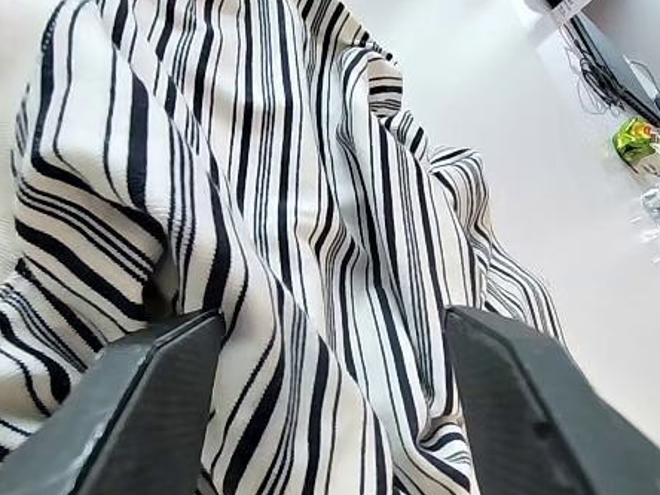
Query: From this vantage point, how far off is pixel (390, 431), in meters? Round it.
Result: 0.14 m
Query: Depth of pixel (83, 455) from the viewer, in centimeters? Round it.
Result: 5 cm
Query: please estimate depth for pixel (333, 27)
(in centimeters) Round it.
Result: 27 cm
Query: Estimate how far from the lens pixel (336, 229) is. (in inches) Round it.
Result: 7 in
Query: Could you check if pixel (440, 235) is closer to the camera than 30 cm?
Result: yes
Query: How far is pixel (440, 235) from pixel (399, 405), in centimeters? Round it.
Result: 8 cm
